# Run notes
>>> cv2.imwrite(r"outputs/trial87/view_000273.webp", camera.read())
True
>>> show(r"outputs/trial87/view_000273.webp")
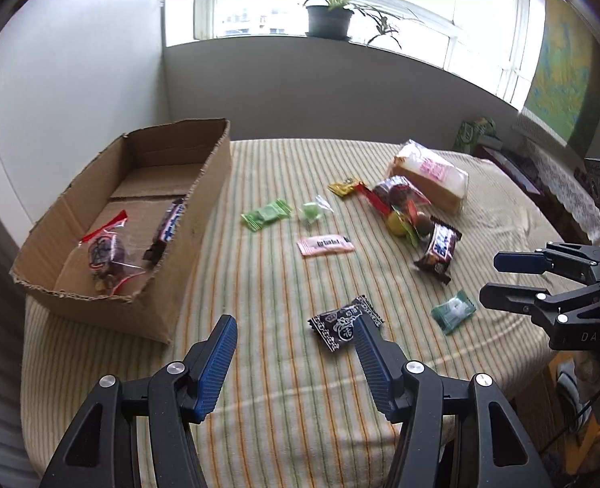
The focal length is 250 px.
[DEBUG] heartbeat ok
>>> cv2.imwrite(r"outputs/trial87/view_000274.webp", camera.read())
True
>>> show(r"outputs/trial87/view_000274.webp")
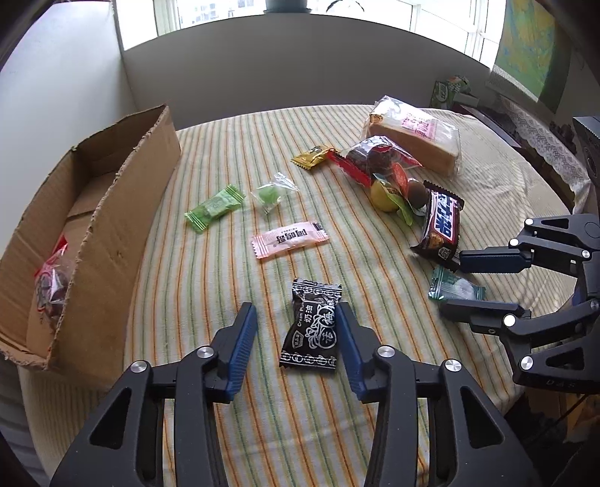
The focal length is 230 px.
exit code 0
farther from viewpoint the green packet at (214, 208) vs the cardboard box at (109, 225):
green packet
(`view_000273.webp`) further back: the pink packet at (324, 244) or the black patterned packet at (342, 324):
pink packet
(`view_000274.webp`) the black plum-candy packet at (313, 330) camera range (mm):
110
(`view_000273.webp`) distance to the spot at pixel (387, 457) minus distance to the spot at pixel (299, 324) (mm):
-63
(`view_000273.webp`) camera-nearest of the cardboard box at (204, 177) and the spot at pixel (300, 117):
cardboard box at (204, 177)
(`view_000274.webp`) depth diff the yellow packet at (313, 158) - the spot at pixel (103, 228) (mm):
107
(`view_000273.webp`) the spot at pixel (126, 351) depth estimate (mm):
132
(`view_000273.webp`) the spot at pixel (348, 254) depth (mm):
214
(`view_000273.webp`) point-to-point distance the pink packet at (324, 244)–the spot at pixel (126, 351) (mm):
184
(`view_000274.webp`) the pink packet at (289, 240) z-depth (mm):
150
